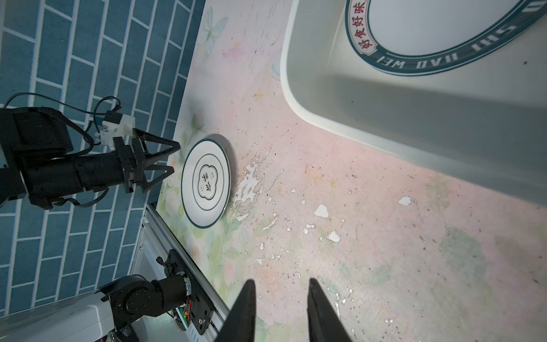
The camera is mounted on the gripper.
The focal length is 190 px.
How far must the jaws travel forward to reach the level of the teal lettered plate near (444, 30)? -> About 6 inches.
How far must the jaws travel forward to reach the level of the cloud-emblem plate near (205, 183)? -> About 12 inches.
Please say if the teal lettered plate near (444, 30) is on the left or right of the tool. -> It's right for the teal lettered plate near (444, 30).
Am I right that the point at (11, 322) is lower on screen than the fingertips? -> Yes.
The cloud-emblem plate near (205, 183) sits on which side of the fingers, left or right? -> Left, that's it.
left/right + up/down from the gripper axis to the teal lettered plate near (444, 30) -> You'd move 6 inches right and 5 inches up.
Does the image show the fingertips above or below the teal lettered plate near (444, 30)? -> In the image, the fingertips are below the teal lettered plate near (444, 30).
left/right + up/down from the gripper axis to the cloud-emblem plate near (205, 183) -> Shift 6 inches left and 5 inches down.
